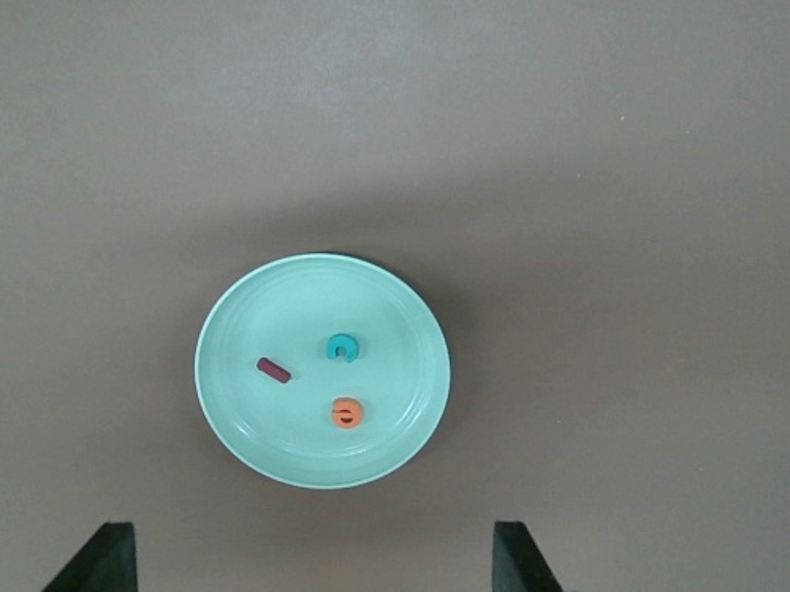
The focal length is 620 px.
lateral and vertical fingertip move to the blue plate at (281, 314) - 4.8 centimetres to the left, then 2.7 centimetres up.
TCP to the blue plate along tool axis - 32.1 centimetres.
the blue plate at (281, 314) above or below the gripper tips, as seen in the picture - Above.
